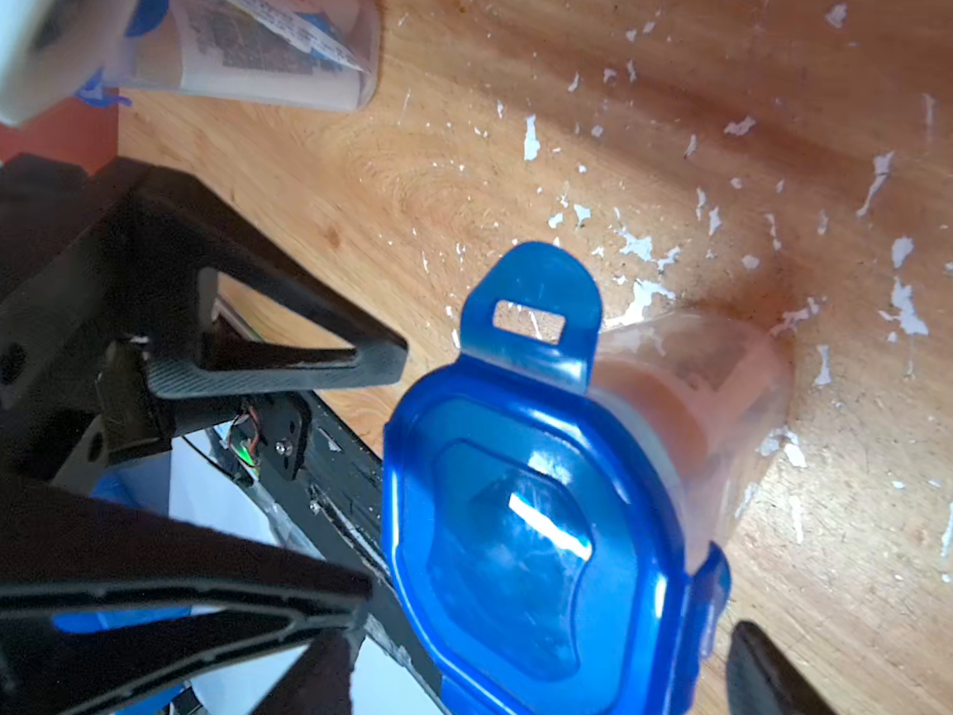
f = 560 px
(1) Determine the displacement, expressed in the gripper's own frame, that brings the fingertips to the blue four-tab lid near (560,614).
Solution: Right by 0.1 inches, down by 0.8 inches, forward by 1.0 inches
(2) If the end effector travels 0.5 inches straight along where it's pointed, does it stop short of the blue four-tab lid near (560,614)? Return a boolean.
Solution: True
